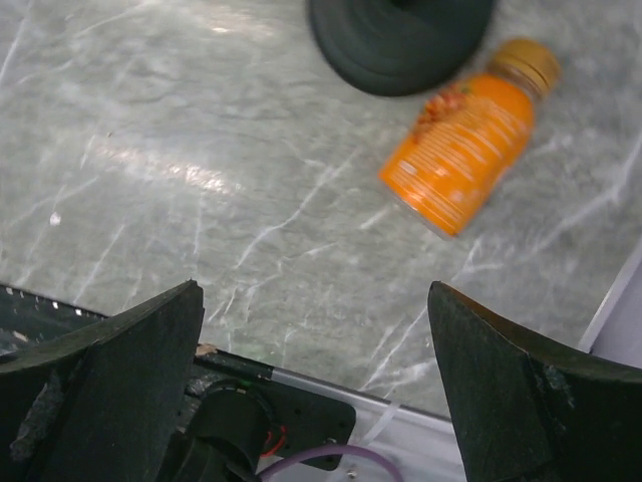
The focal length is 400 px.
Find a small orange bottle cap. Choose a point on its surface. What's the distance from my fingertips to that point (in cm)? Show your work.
Where the fingertips would meet: at (314, 288), depth ≈ 14.9 cm
Small orange bottle cap: at (525, 55), depth ≈ 21.8 cm
Ahead = object depth - fingertip depth = 21.8 - 14.9 = 6.9 cm
Right of the fingertips ≈ 11.5 cm
Down from the fingertips ≈ -12.1 cm
Distance = √(ahead² + right² + down²) = √(6.9² + 11.5² + (-12.1)²) = 18.1 cm
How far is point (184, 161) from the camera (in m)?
0.288
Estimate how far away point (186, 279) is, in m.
0.317
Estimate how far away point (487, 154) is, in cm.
21.3
